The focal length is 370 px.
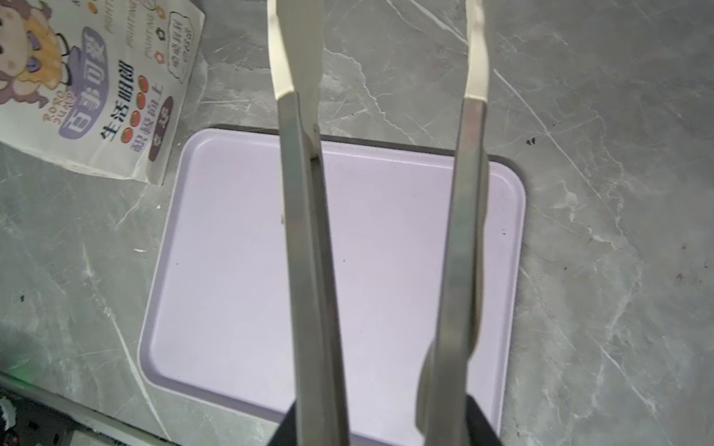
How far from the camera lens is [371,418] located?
1.206ft

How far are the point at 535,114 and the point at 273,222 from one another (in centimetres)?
29.0

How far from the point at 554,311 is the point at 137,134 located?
17.27 inches

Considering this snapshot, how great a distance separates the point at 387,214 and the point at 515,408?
20.3 centimetres

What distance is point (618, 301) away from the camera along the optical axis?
32.1cm

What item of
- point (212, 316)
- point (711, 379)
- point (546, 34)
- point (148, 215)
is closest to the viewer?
point (711, 379)

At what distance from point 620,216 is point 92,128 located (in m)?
0.48

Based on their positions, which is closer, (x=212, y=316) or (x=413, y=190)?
(x=413, y=190)

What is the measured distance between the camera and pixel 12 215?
51.8 centimetres

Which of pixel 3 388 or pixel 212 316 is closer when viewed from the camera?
pixel 212 316

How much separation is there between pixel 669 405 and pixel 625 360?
0.04 meters

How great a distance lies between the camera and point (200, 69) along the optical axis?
18.26 inches

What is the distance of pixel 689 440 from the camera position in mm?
299

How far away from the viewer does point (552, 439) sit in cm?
32.7

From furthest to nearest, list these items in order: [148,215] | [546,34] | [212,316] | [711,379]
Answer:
[148,215] → [212,316] → [546,34] → [711,379]

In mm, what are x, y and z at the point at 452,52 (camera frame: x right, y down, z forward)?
(103, -171, 382)

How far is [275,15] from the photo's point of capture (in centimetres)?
10.7

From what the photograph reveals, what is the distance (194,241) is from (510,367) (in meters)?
0.35

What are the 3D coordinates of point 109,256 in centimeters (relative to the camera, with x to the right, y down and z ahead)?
(-29.3, 3.6, 47.0)

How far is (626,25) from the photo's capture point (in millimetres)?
339

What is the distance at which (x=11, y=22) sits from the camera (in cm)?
27.5

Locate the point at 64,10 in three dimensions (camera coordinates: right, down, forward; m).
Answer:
(-0.236, -0.162, 0.310)
